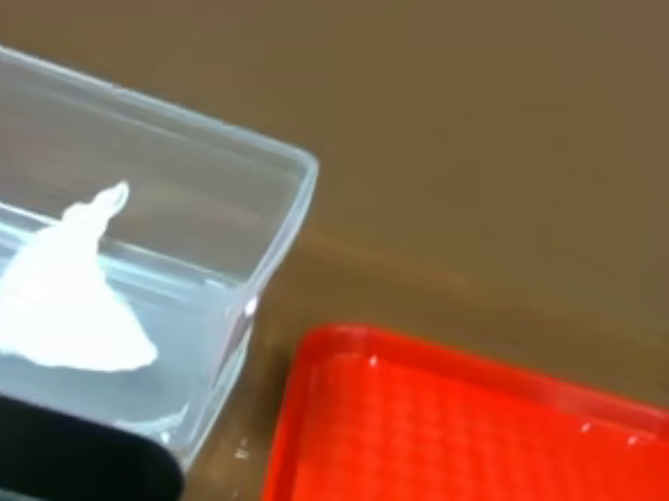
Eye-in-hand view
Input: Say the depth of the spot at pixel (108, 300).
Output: 0.395 meters
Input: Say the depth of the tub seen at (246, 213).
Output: 0.464 meters
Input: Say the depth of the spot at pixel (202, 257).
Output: 0.482 meters
